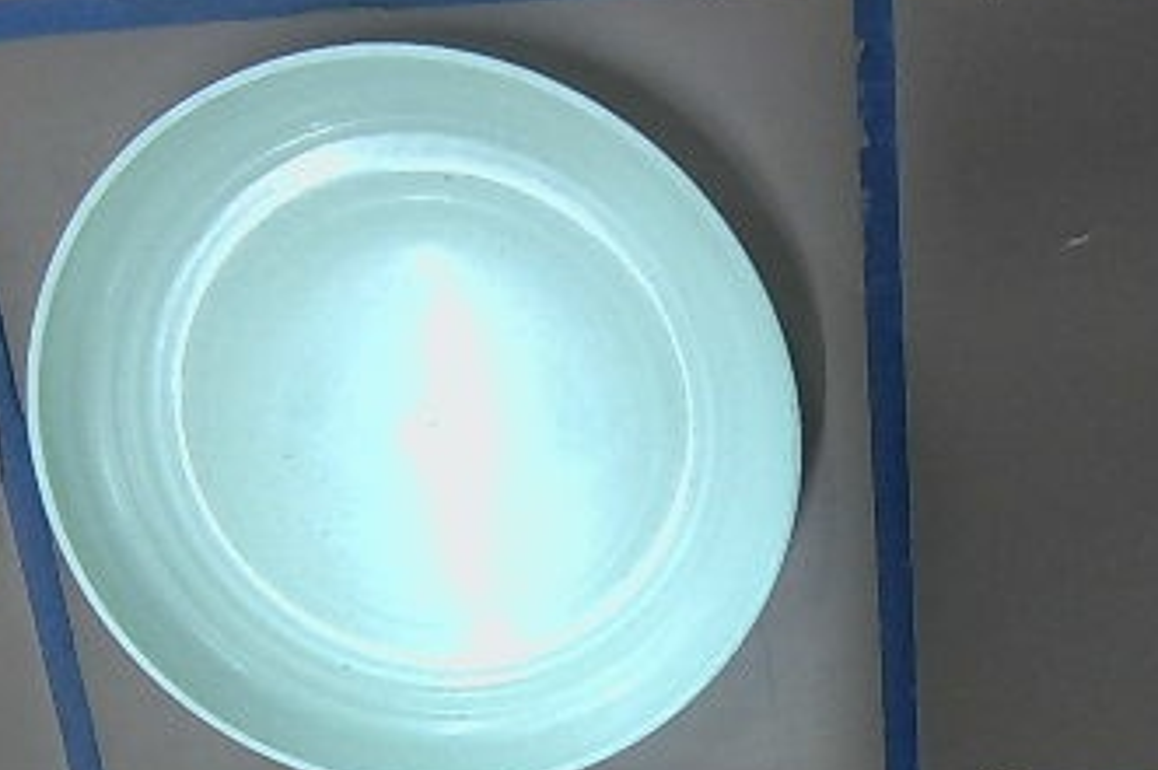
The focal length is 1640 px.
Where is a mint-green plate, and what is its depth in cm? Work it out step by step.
Pixel: (414, 407)
Endpoints: (134, 141), (691, 698)
Span in the image = sqrt((691 - 134)^2 + (698 - 141)^2) = 788 px
Actual span: about 19.7 cm
Depth = focal length * actual span / span in the image = 1640 * 19.7 / 788 = 41.0 cm
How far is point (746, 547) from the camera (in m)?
0.433
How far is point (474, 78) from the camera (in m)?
0.393
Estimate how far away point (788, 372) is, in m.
0.415
